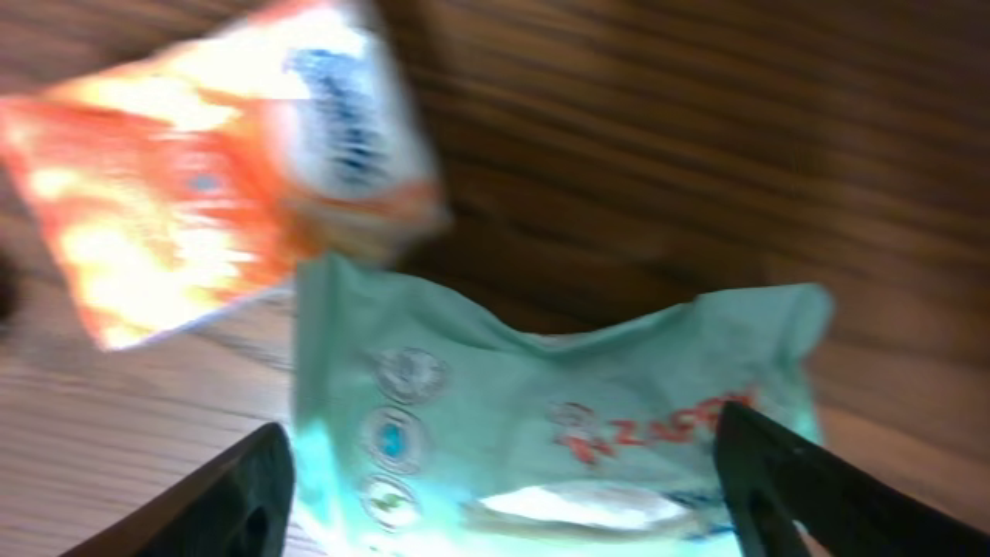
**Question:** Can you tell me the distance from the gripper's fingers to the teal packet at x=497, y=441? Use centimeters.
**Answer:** 1.7 centimeters

